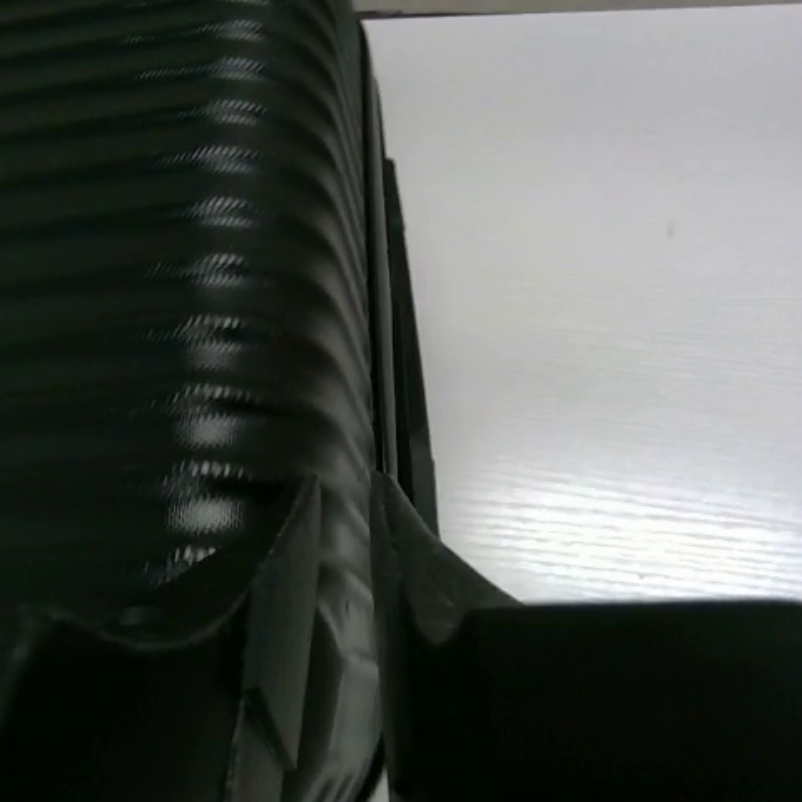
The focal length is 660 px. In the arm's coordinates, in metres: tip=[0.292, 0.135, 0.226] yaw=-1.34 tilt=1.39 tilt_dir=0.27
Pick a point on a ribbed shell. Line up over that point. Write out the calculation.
Ribbed shell: at (79, 251)
Spot straight below the gripper: (439, 643)
Gap right in the image ≈ -0.077 m
Gap up in the image ≈ 0.078 m
Image right, in the arm's axes = (cos(yaw), sin(yaw)) = (cos(-1.34), sin(-1.34)) = (0.229, -0.973)
Image up, in the arm's axes = (-sin(yaw), cos(yaw)) = (0.973, 0.229)
Move = gap right · image right + gap up · image up = -0.077 · (0.229, -0.973) + 0.078 · (0.973, 0.229) = (0.058, 0.093) m
New position = tip + move = (0.292, 0.135) + (0.058, 0.093) = (0.350, 0.228) m
Length of the move = √(0.058² + 0.093²) = 0.110 m
Lined up before the move (within 0.02 m)? 0.110 ≥ 0.02, so no
